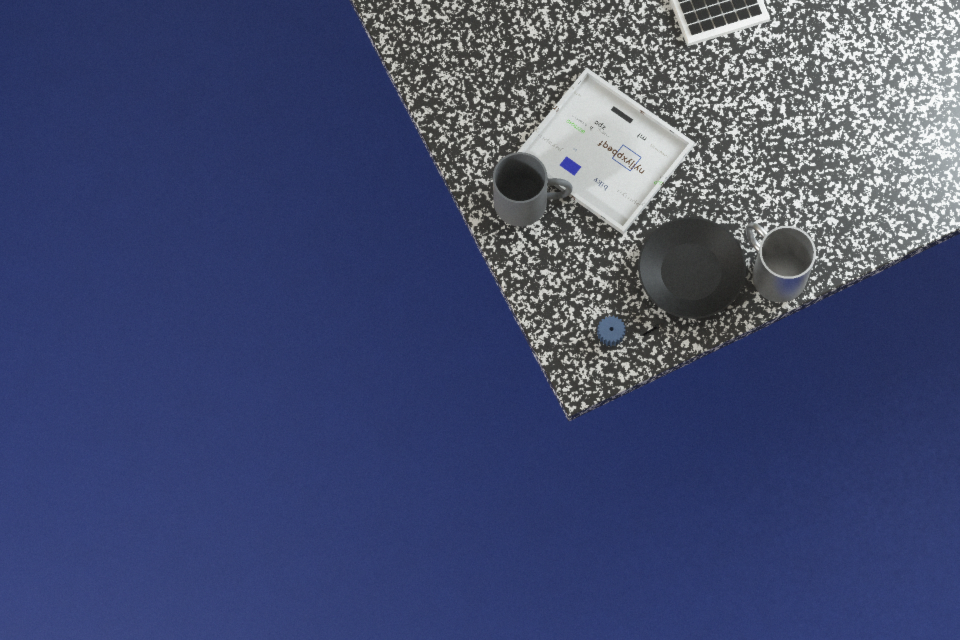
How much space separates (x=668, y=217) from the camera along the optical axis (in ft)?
10.484

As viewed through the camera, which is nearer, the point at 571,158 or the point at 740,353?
the point at 571,158

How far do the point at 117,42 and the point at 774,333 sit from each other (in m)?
1.395

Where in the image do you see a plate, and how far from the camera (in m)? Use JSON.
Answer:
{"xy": [692, 267], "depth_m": 3.167}

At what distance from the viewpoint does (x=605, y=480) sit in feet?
13.140

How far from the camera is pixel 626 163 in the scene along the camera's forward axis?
3.219 m

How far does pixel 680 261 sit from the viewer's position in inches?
124.81

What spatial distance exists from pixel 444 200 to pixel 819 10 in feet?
3.556

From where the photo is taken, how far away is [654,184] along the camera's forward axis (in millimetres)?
3209

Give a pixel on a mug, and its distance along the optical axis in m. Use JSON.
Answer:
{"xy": [523, 189], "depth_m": 3.209}

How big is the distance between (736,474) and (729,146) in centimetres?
94.9

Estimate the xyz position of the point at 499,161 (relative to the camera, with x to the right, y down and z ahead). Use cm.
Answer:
(2.8, -22.6, 312.5)

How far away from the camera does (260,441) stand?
4.041 metres

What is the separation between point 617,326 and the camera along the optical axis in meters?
3.125

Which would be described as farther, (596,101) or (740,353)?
(740,353)

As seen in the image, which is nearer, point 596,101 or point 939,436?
point 596,101

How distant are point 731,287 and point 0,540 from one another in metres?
1.562

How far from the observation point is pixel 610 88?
3.245 m

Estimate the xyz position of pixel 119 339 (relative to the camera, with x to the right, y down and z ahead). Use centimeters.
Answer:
(-67.4, 3.6, 410.7)
